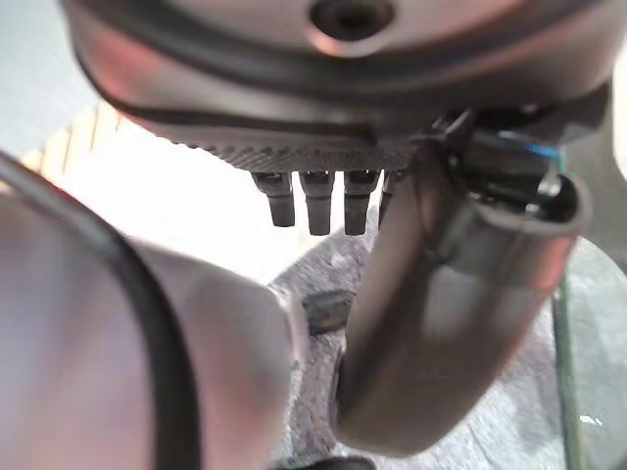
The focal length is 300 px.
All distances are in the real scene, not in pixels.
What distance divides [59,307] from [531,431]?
2.076ft

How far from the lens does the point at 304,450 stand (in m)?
0.480

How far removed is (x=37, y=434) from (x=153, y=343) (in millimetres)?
37

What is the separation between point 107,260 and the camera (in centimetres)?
10.7

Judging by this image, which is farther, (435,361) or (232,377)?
(232,377)

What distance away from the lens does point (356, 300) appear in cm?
8.4

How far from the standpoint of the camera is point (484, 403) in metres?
0.495

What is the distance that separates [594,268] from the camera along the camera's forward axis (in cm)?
54.5

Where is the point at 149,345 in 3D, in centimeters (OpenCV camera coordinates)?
(-6.4, 3.5, 10.6)

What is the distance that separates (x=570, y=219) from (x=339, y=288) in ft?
1.581

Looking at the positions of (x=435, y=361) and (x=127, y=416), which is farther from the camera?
(x=127, y=416)

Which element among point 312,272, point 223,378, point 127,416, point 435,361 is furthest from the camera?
point 312,272

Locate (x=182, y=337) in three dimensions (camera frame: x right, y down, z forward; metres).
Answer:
(-0.058, 0.036, 0.118)

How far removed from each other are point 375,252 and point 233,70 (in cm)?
4.8

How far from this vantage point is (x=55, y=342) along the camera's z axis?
0.086 metres

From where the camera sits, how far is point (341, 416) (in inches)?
3.32

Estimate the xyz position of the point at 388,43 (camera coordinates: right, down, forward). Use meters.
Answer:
(0.009, -0.029, 0.043)

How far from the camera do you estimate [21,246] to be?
91 millimetres

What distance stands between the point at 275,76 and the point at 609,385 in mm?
721

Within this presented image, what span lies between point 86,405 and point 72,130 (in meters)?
0.689

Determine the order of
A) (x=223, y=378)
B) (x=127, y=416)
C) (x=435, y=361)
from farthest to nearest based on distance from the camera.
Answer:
(x=223, y=378), (x=127, y=416), (x=435, y=361)

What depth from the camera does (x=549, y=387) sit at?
1.641 feet

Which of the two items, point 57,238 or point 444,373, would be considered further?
point 57,238
